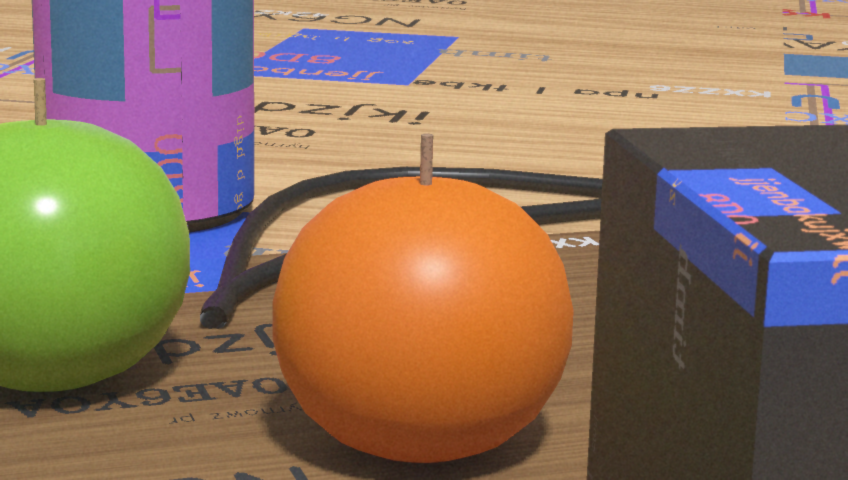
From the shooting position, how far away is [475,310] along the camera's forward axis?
1.109 ft

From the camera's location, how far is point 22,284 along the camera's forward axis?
36.9cm

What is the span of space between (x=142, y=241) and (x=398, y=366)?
0.243 ft

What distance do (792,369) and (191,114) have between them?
349mm

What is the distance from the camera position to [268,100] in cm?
71.9

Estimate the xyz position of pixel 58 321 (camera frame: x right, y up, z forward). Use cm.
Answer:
(-7.7, -1.7, 37.3)

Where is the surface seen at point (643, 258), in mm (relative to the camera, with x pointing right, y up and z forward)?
(28, -2, 225)

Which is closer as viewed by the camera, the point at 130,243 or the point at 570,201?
the point at 130,243

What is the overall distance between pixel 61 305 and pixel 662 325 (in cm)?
18.6

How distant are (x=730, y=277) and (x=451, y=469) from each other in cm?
17.7

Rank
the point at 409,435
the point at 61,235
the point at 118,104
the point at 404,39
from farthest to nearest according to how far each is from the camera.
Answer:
the point at 404,39 → the point at 118,104 → the point at 61,235 → the point at 409,435

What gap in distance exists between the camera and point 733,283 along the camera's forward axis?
0.194 m

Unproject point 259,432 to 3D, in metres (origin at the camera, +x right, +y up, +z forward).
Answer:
(-0.035, -0.041, 0.381)

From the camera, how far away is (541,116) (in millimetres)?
702

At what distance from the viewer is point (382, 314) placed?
0.337m

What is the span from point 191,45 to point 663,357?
31.5 centimetres

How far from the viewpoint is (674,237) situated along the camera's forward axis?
213 millimetres

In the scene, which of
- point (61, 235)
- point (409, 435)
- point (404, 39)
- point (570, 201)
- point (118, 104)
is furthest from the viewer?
point (404, 39)

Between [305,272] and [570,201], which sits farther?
[570,201]

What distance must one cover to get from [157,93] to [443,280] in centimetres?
19.6

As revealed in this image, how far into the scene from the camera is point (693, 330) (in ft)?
0.680

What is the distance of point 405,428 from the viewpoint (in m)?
0.344
